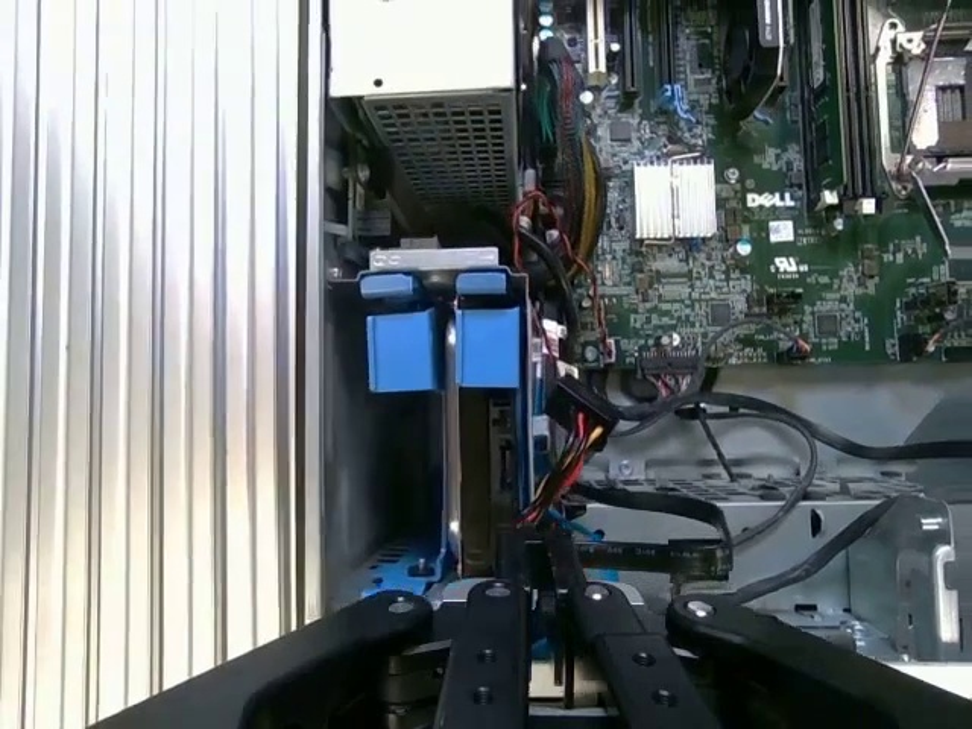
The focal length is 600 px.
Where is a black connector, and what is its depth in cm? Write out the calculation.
Location: (571, 398)
Edge pixels: (551, 393), (611, 432)
Size in the image = √((611 − 551)² + (432 − 393)²) = 72 px
Real size ≈ 2.3 cm
Distance = focal length × real size / size in the image = 600 × 2.3 / 72 = 19.2 cm
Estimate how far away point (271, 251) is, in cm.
36.6
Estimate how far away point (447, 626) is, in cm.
10.6
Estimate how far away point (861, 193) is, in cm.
31.6
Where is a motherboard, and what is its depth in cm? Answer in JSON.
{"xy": [855, 261], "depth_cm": 33.2}
